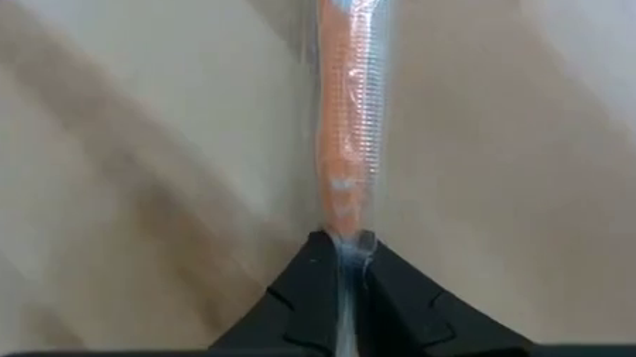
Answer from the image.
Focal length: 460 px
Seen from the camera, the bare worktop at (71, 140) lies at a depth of 10.8 centimeters.
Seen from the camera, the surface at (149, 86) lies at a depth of 10.6 centimeters.
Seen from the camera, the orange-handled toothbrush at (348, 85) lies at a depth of 9.9 centimeters.
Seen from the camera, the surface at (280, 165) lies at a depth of 10.6 centimeters.
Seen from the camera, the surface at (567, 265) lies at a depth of 10.4 centimeters.
